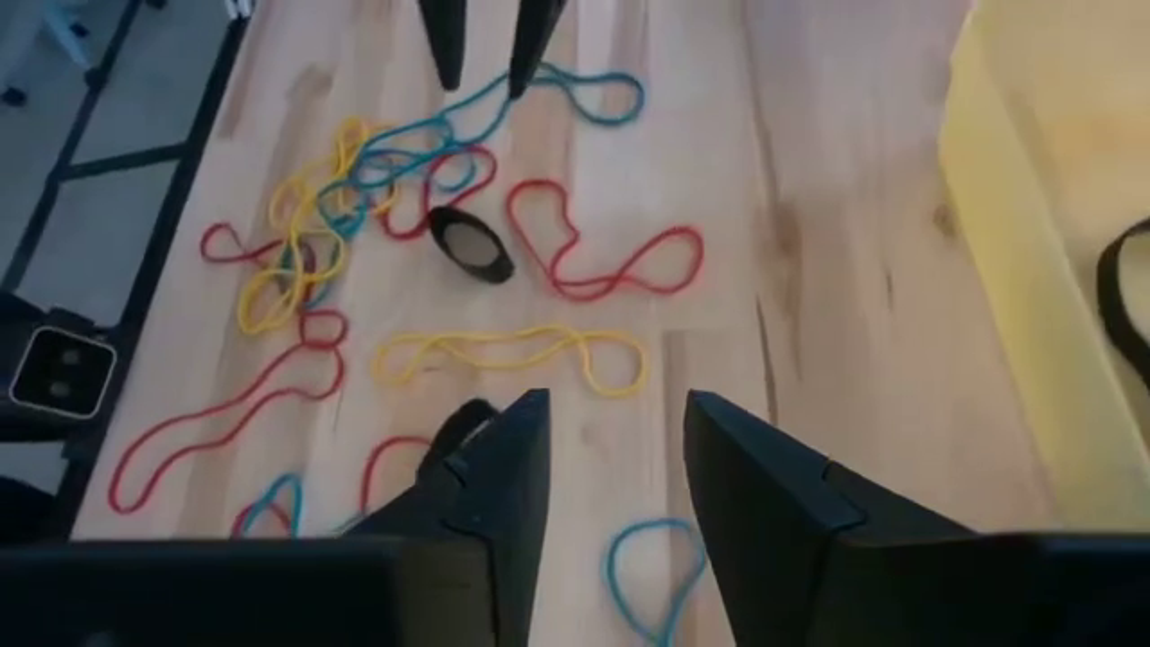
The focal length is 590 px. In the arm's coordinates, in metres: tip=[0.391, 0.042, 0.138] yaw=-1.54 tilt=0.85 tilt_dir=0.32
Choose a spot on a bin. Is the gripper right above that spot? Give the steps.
Bin: pixel (1061, 342)
Where the gripper would land: (708, 515)
Error right in the picture ≈ 0.121 m
Error up in the picture ≈ 0.045 m
Picture right, in the arm's axes = (cos(yaw), sin(yaw)) = (cos(-1.54), sin(-1.54)) = (0.031, -1.000)
Picture up, in the arm's axes = (-sin(yaw), cos(yaw)) = (1.000, 0.031)
Move = error right * picture right + error up * picture up = 0.121 * (0.031, -1.000) + 0.045 * (1.000, 0.031) = (0.049, -0.120) m
Goal = tip + move = (0.391, 0.042) + (0.049, -0.120) = (0.440, -0.078) m
Length of the move = sqrt(0.049^2 + (-0.120)^2) = 0.130 m
Lined up (within 0.02 m)? 0.130 >= 0.02, so no
